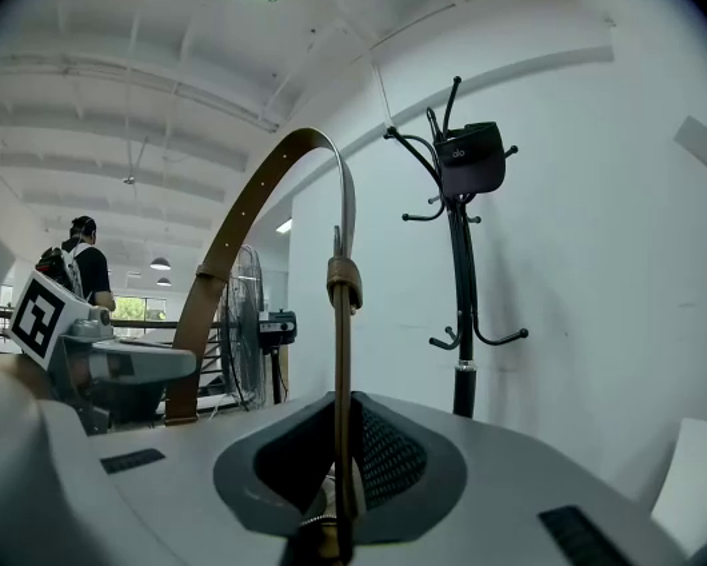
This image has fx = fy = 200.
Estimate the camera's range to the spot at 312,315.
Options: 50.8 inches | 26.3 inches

50.8 inches

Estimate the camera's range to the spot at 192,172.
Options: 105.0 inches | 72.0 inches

105.0 inches

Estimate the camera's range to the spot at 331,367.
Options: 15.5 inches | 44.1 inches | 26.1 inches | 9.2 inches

44.1 inches

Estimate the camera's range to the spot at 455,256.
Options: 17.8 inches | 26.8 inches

17.8 inches

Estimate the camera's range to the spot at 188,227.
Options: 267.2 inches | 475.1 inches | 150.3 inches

150.3 inches

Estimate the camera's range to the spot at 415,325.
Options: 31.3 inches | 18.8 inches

31.3 inches

